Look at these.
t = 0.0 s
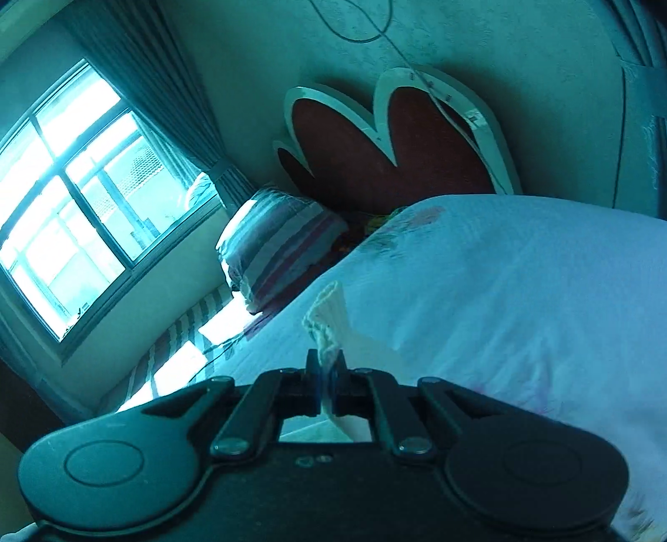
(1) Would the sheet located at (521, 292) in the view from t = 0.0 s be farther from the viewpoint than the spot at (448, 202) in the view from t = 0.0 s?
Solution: No
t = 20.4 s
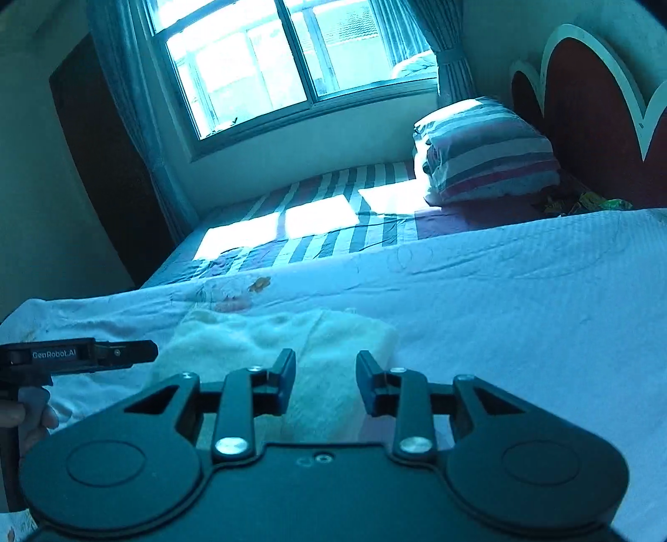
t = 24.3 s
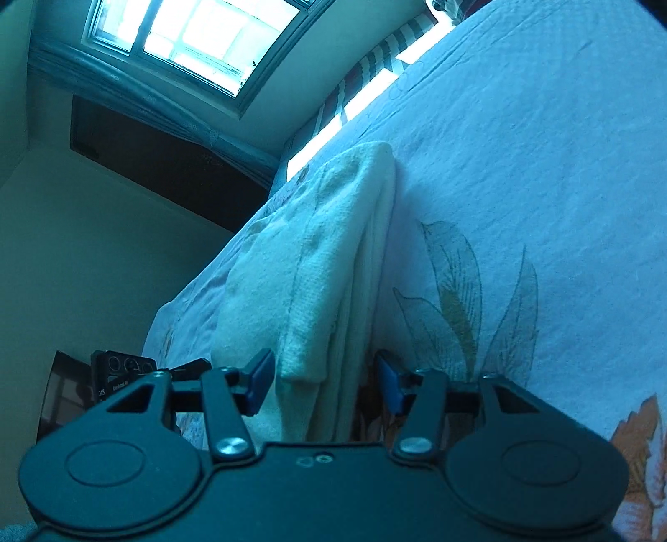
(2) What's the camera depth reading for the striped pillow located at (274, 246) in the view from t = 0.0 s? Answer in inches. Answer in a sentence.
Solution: The z-distance from the camera to the striped pillow located at (274, 246) in the view from t = 0.0 s is 46.5 inches.
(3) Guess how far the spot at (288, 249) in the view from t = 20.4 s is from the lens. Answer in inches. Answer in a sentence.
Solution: In camera coordinates, the spot at (288, 249) in the view from t = 20.4 s has a depth of 43.7 inches.
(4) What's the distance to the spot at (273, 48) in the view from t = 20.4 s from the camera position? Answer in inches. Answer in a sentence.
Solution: The distance between the camera and the spot at (273, 48) in the view from t = 20.4 s comes out to 60.3 inches.
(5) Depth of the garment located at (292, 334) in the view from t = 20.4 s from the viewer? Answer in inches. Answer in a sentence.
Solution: The garment located at (292, 334) in the view from t = 20.4 s is at a depth of 9.0 inches.
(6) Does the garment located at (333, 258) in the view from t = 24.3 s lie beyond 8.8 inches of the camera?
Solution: No
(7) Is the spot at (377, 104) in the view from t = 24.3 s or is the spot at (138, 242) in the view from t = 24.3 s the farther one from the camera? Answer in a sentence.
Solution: Ranking the spot at (377, 104) in the view from t = 24.3 s and the spot at (138, 242) in the view from t = 24.3 s by depth, the farther comes out as the spot at (138, 242) in the view from t = 24.3 s.
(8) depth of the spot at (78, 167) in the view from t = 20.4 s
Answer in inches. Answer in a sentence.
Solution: In camera coordinates, the spot at (78, 167) in the view from t = 20.4 s has a depth of 74.9 inches.
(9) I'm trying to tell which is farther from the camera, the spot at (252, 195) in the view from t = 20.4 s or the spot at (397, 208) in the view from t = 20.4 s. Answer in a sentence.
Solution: Of the spot at (252, 195) in the view from t = 20.4 s and the spot at (397, 208) in the view from t = 20.4 s, the camera is farther from the spot at (252, 195) in the view from t = 20.4 s.
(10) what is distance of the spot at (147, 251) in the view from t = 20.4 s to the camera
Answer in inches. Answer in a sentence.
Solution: By my estimate, the spot at (147, 251) in the view from t = 20.4 s is 88.3 inches from the camera.
